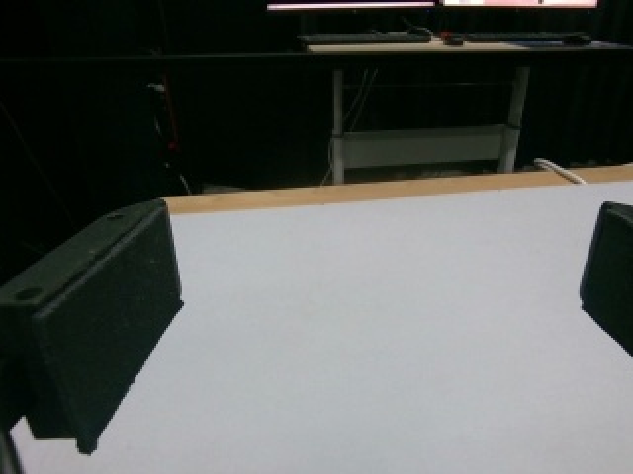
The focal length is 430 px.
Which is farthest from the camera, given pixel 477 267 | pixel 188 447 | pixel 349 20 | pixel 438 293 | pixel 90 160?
pixel 349 20

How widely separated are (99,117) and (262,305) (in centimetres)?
128.3

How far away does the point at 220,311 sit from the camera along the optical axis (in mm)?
303

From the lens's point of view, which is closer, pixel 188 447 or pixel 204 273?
pixel 188 447

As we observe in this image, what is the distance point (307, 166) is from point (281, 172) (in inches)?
5.09

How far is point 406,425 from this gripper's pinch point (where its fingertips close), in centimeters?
14.0

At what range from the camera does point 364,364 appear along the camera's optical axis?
25.2 cm

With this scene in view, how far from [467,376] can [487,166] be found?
76.38 inches

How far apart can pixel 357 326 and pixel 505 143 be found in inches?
70.61

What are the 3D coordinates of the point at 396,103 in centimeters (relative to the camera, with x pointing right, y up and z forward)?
(38.3, 63.4, 201.6)

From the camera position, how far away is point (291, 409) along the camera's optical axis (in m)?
0.226

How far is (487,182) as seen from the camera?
21.09 inches

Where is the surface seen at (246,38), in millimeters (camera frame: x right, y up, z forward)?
(-293, 840, 1835)

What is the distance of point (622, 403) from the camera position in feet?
0.702

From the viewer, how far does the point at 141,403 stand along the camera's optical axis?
23.4cm

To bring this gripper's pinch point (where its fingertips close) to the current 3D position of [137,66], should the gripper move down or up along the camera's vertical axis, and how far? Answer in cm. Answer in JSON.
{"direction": "up", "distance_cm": 41.0}

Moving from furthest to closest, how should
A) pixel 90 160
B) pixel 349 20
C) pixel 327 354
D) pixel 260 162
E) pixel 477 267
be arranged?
1. pixel 260 162
2. pixel 349 20
3. pixel 90 160
4. pixel 477 267
5. pixel 327 354

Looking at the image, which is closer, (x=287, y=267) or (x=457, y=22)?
(x=287, y=267)

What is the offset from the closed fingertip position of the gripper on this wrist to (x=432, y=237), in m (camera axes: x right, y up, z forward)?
(0.088, 0.001, 0.276)

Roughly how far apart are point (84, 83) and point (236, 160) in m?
0.864

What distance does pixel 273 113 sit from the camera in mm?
1990

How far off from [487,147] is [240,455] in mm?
1965

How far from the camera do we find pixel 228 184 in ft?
7.077

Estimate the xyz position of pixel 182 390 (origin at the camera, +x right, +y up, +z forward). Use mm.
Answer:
(-73, -84, 241)

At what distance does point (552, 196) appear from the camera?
0.463 m

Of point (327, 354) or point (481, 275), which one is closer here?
point (327, 354)

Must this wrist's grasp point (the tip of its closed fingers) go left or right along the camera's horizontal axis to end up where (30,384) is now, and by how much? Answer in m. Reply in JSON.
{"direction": "left", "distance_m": 0.059}
